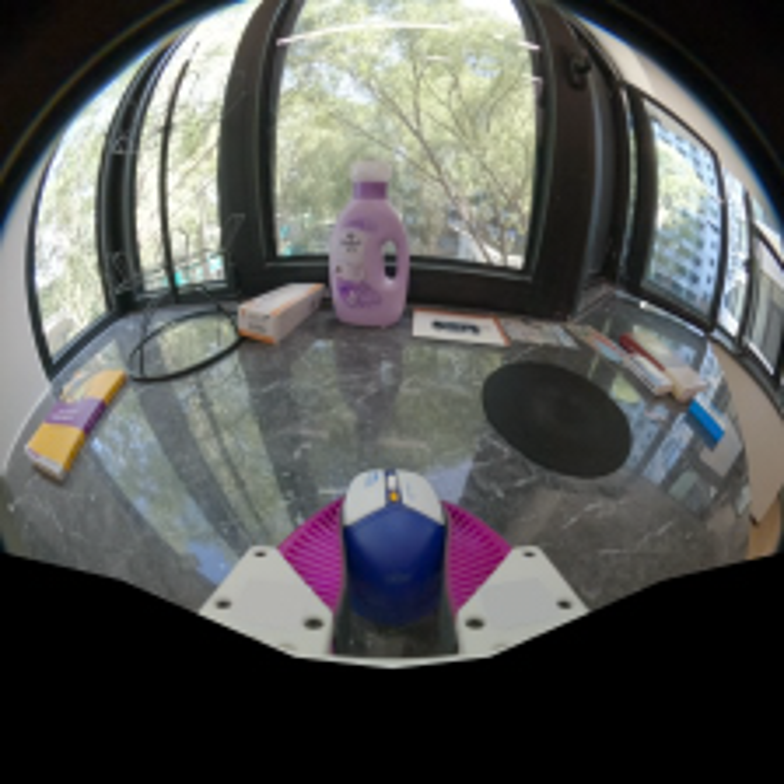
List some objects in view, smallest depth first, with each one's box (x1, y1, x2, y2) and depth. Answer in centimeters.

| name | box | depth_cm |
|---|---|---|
| round black mat | [483, 364, 630, 480] | 33.4 |
| white and orange box | [238, 284, 326, 343] | 42.3 |
| purple detergent bottle | [329, 161, 410, 326] | 47.0 |
| red pen | [620, 332, 665, 371] | 50.4 |
| white card | [413, 308, 508, 346] | 51.4 |

